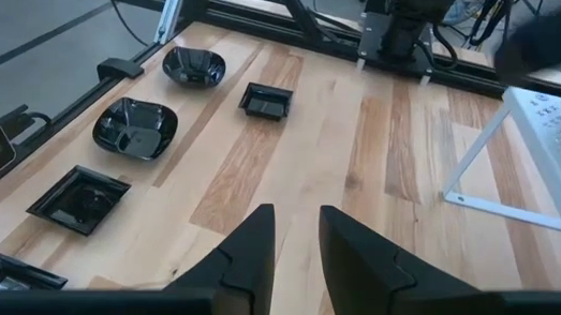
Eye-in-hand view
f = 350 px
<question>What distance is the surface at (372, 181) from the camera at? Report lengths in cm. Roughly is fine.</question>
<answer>That's 40 cm.</answer>
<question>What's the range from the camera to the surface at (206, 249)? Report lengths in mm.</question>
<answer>302 mm or so.</answer>
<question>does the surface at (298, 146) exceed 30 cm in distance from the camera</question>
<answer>Yes.</answer>
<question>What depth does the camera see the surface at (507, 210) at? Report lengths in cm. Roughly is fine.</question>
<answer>The depth is 39 cm.</answer>
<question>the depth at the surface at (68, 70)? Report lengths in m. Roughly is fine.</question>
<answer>Somewhere near 1.84 m.</answer>
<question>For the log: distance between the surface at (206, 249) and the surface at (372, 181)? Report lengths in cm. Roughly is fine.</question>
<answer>They're about 20 cm apart.</answer>
